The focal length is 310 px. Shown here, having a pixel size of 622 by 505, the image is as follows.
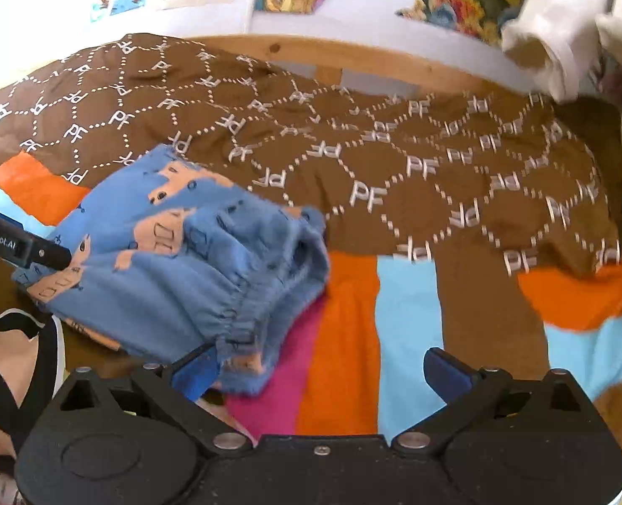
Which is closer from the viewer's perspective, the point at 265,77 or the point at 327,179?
the point at 327,179

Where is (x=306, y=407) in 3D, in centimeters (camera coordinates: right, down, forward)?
(-0.3, 7.5, 14.0)

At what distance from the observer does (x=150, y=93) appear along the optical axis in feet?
1.268

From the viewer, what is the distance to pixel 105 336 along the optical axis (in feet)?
0.481

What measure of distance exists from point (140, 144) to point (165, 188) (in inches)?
6.75

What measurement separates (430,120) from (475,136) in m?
0.092

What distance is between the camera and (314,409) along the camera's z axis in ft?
0.459

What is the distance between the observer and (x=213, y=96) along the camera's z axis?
1.464 feet

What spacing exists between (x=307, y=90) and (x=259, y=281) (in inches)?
17.62

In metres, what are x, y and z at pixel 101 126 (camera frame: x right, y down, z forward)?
(-0.290, -0.180, 0.338)

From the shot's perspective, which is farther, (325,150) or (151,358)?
(325,150)

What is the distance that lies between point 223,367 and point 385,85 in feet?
1.819

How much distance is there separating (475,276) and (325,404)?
0.540 ft

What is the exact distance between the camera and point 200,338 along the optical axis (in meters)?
0.153

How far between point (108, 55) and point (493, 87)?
69.4 cm

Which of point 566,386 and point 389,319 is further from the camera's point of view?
point 389,319

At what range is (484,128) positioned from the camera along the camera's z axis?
37.8 cm

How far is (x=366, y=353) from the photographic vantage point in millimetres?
165

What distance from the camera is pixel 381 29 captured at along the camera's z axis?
0.507 metres

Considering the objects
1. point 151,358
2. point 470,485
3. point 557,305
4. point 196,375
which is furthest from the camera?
point 557,305

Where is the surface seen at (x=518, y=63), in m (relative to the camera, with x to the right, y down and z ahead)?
(0.313, -0.301, 0.339)

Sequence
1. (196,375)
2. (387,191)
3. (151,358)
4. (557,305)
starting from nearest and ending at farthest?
(196,375) < (151,358) < (557,305) < (387,191)

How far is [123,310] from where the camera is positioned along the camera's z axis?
0.158 m
